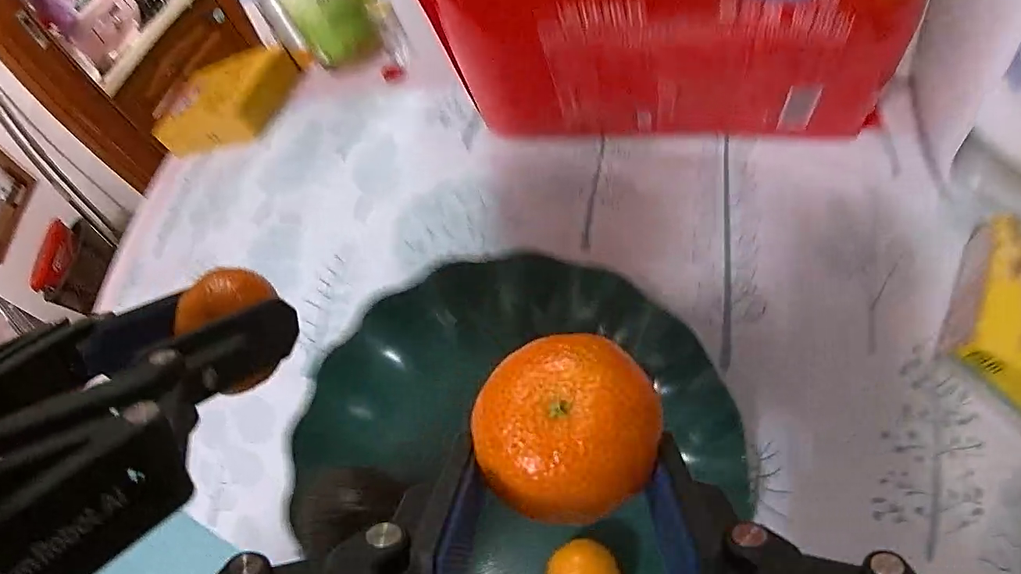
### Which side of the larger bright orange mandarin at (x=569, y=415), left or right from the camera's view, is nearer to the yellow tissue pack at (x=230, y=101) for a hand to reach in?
left

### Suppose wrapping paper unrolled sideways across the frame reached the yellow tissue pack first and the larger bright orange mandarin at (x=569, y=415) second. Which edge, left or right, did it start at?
left

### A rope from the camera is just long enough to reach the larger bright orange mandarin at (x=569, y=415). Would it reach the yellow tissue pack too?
no

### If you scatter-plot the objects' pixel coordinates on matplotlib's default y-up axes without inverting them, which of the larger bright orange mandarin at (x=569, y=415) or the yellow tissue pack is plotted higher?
the larger bright orange mandarin

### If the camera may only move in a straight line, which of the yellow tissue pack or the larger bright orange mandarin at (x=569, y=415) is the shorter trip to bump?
the larger bright orange mandarin

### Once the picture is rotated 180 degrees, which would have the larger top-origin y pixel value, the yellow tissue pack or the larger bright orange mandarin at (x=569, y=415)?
the yellow tissue pack

